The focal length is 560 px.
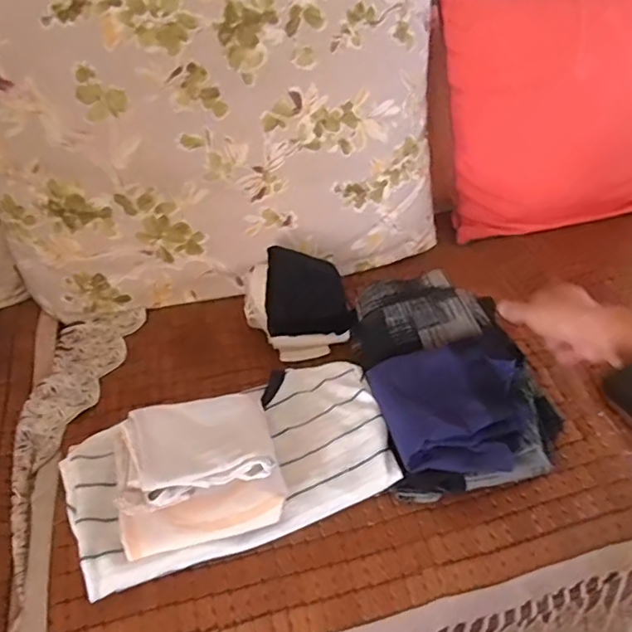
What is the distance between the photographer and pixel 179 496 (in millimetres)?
566

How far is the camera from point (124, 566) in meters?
0.553

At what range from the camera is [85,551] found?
1.825ft

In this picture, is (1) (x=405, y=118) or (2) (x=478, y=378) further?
(1) (x=405, y=118)

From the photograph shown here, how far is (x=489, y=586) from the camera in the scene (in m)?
0.580

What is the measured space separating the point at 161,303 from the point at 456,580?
1.889ft

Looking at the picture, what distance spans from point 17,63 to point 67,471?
0.503 meters

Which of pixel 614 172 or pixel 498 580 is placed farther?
pixel 614 172

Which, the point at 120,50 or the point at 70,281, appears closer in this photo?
the point at 120,50

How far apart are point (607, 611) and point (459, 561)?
235mm

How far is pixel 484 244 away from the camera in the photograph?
1.017 m

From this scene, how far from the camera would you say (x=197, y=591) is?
21.90 inches

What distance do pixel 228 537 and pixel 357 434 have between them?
182 millimetres

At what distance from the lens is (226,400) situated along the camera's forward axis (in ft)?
2.061

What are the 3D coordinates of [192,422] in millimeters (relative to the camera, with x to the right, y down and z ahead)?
(-135, 116, 607)

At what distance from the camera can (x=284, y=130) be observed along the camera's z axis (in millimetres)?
817

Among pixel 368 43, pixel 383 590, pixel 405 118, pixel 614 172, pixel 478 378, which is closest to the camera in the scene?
pixel 383 590

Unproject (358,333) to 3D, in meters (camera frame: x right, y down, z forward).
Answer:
(0.058, 0.023, 0.758)

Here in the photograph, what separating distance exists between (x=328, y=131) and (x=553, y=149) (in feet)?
1.789

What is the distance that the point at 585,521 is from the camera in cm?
60.6

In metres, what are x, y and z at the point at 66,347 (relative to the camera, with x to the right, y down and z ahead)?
(-0.370, 0.046, 0.829)

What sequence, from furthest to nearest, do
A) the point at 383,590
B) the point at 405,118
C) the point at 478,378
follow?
the point at 405,118 → the point at 478,378 → the point at 383,590

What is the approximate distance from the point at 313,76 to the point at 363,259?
11.69 inches
